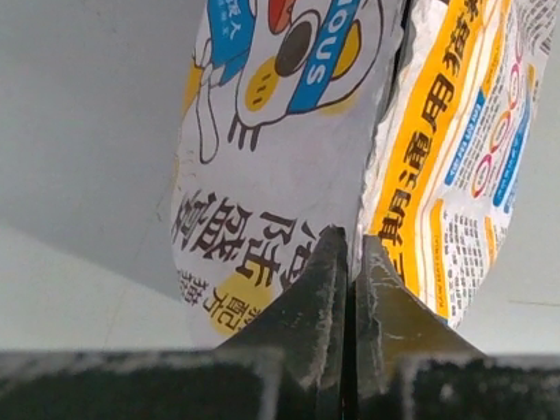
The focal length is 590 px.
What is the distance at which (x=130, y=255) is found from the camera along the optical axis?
15.84 inches

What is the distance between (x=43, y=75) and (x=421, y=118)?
0.319 meters

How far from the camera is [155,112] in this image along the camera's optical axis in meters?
0.403

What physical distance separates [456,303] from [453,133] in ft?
0.219

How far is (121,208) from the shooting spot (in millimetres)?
404

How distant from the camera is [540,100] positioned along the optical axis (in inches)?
14.84

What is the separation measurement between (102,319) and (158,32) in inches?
7.59

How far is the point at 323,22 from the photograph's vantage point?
0.643ft

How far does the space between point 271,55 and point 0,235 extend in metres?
0.267

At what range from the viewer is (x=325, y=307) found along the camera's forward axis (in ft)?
0.317

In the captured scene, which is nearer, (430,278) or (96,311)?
(430,278)

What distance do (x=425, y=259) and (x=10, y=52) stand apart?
0.341 m

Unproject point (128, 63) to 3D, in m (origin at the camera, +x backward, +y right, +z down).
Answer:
(-0.406, -0.100, -0.099)

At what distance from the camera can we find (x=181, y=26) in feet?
1.320

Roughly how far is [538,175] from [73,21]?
1.084ft

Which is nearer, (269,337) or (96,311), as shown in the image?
(269,337)

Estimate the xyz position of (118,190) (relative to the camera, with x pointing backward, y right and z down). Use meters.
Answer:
(-0.404, -0.104, -0.013)

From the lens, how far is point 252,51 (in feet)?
0.787

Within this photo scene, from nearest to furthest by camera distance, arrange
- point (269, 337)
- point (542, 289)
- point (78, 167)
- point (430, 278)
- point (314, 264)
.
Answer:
point (269, 337), point (314, 264), point (430, 278), point (542, 289), point (78, 167)

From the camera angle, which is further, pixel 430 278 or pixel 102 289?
pixel 102 289

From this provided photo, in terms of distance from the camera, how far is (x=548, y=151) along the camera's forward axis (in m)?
0.376

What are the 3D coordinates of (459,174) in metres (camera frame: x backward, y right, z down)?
(-0.202, 0.064, -0.013)

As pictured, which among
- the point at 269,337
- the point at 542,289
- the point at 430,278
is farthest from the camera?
the point at 542,289
